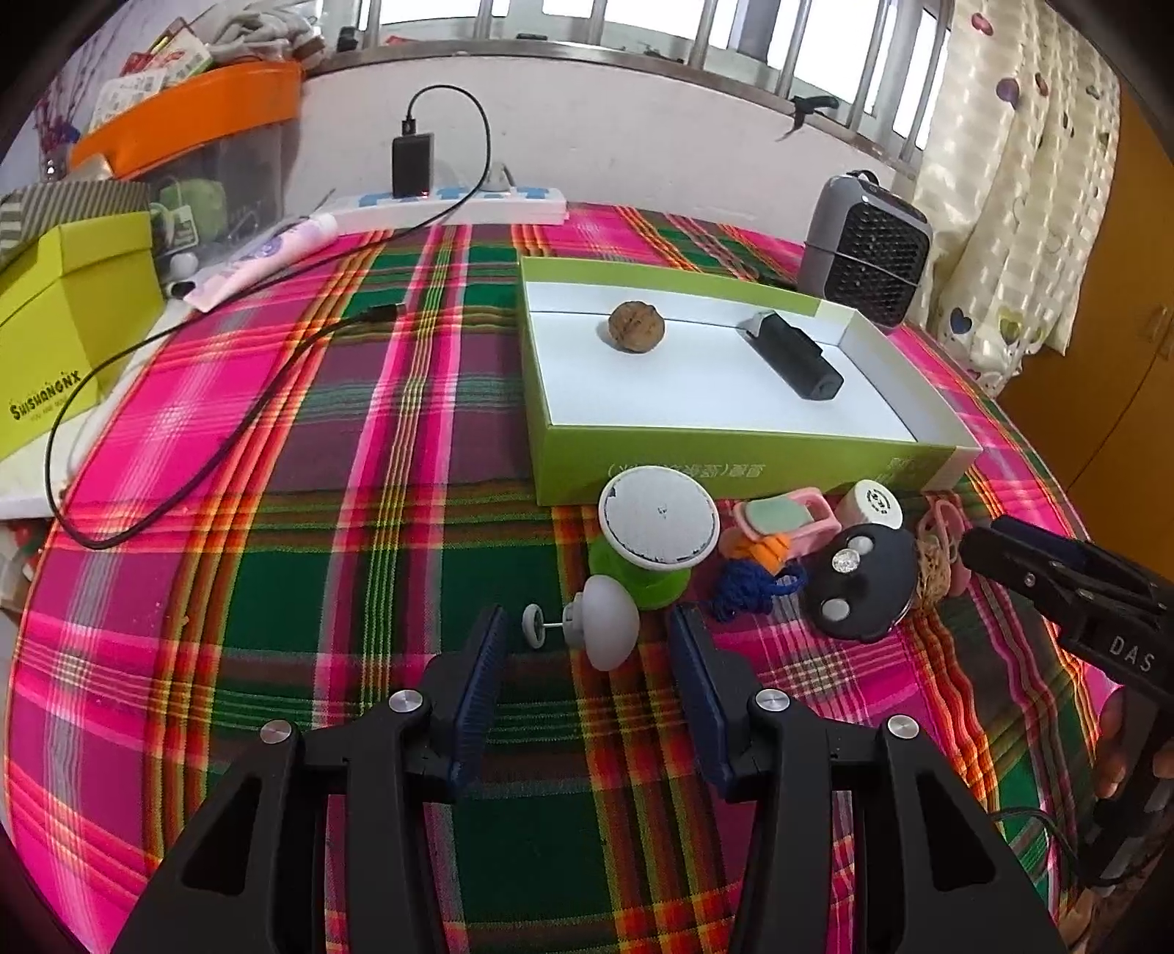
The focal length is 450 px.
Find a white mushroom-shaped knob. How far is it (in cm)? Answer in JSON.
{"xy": [604, 621], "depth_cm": 10.7}
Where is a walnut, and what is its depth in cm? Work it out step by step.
Position in the image: (636, 326)
Edge pixels: (605, 327), (665, 327)
Size in pixels = 665 - 605 = 60 px
Physical size ≈ 3.0 cm
Distance = focal length × physical size / size in pixels = 450 × 3.0 / 60 = 22.5 cm
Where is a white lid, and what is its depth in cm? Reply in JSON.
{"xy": [652, 539], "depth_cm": 11.5}
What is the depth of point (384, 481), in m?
0.152
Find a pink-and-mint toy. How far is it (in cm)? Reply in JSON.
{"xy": [785, 517], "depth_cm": 13.8}
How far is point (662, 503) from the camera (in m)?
0.122
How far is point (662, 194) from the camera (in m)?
0.508
